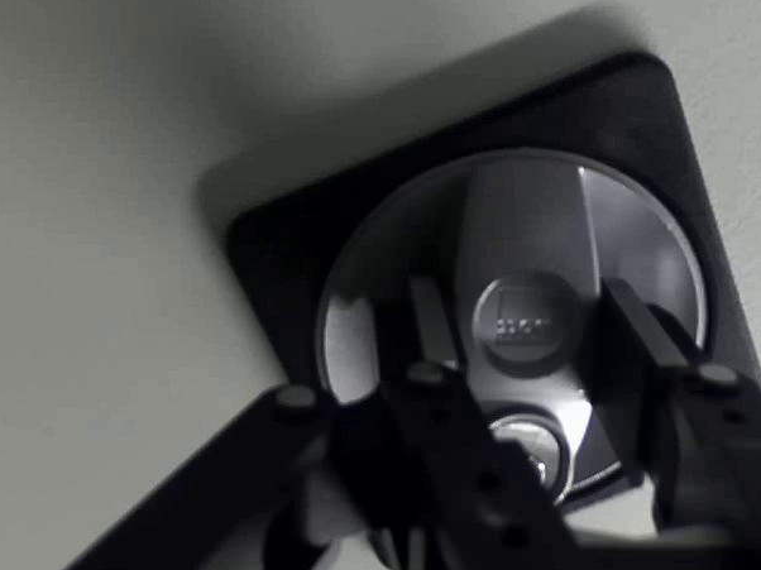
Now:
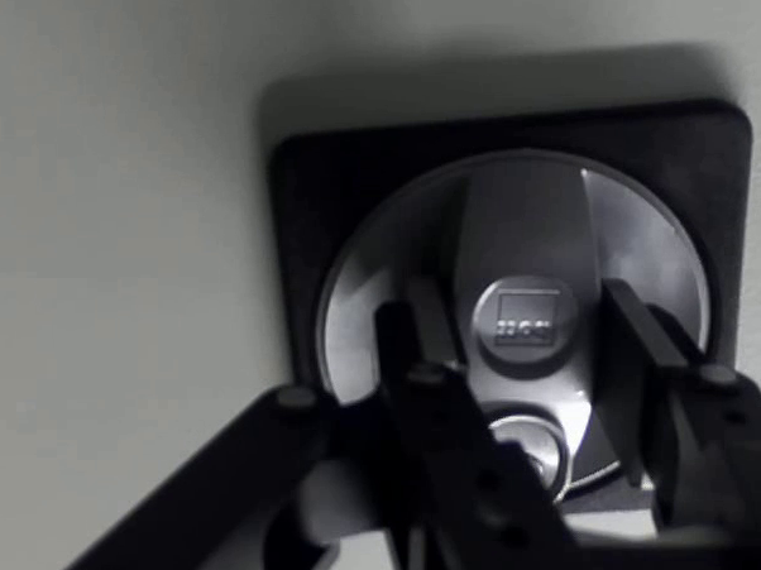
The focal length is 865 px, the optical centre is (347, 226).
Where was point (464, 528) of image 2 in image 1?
on the gripper
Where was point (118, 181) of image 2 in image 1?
[93, 308]
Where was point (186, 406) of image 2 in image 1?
hidden
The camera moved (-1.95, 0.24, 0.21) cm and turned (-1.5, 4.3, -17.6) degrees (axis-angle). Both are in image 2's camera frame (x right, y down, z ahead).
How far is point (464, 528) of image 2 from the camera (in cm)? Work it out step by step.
Match in image 1: it moves with the camera, so can't triangulate
Depth ≈ 8.7 cm
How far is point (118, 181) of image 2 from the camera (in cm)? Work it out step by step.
Match in image 1: (93, 308)
Lens distortion: small
With the camera's turn undone = (93, 308) rotated by (1.5, -4.3, 17.6) degrees = (12, 195)
Shift in x = 12 − 118 = -106 px
Pixels from centre = 12 − 347 = -335 px
Depth = (focal length × move right − pixels from centre × move ahead) / shift = (865 × (-1.95) − (-335) × 0.21) / (-106) = (-1686.75 − (-70.35)) / (-106) = -1616.4 / (-106) = 15.2 cm
